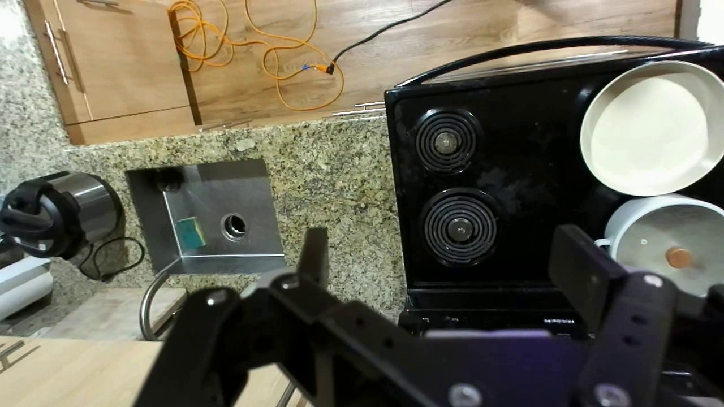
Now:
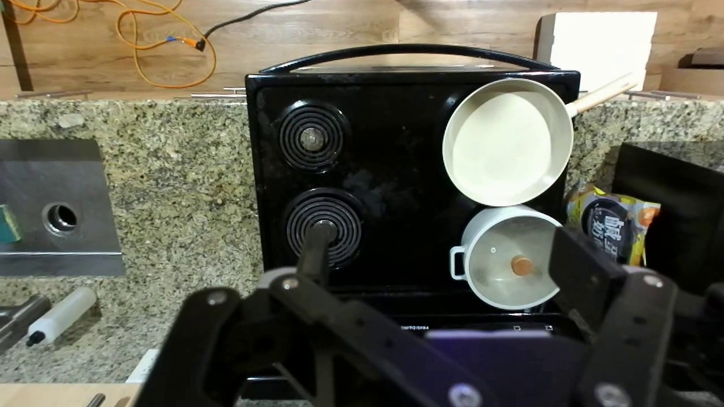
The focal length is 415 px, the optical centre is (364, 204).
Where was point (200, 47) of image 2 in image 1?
[330, 71]
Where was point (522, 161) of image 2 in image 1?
[672, 147]
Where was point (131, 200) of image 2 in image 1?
[291, 208]
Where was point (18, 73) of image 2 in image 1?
[192, 111]
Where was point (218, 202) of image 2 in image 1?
[361, 206]
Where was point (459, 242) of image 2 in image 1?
[602, 234]
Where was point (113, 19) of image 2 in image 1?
[260, 57]
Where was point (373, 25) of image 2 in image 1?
[490, 27]
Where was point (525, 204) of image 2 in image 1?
[678, 193]
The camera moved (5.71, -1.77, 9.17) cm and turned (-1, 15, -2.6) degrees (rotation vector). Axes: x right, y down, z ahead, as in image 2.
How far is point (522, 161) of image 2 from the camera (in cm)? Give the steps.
Match in image 1: (672, 147)
Lens distortion: small
Corrected for the turn = (672, 147) rotated by (1, -15, 2.6) degrees = (531, 158)
Disparity in x = 531 - 522 = 9 px, too small to triangulate
Estimated depth ~ 97.7 cm
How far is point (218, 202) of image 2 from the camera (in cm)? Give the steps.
Match in image 1: (361, 206)
Lens distortion: small
Corrected for the turn = (361, 206) rotated by (1, -15, 2.6) degrees = (250, 196)
Disparity in x = 250 - 218 = 32 px
Pixels from centre = 250 - 364 = -114 px
Depth = (focal length * move right - pixels from centre * move ahead) / disparity = (415 * 5.71 - (-114) * 9.17) / 32 = (2369.65 - (-1045.38)) / 32 = 3415.03 / 32 = 106.7 cm
